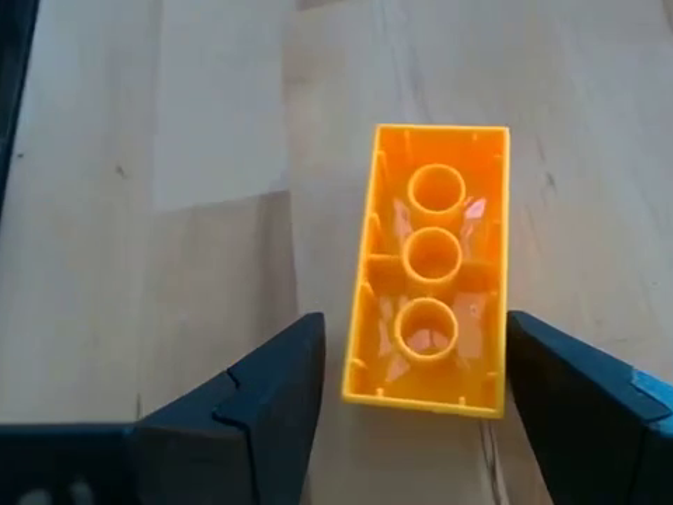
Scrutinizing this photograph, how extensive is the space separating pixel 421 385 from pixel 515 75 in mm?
94

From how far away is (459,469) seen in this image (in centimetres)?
9.7

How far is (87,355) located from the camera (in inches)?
4.91

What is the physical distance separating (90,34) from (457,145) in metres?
0.144

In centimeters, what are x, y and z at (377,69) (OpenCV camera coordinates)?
(1.3, -5.6, 13.9)

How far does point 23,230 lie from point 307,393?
0.362 feet

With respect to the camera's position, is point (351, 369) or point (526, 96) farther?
point (526, 96)

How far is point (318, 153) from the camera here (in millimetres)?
132

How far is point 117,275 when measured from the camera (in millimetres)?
131

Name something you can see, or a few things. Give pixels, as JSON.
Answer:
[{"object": "upturned yellow-orange block", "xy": [432, 271]}]

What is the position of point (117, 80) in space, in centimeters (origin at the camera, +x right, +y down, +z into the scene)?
(-7.3, -5.8, 15.9)

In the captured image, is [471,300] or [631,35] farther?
[631,35]

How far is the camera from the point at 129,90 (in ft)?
0.511

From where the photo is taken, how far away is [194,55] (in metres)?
0.156

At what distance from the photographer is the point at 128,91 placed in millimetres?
156

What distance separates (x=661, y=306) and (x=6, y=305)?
172 mm

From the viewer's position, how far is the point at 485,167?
0.104 metres

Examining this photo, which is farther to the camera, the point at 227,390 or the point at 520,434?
the point at 520,434
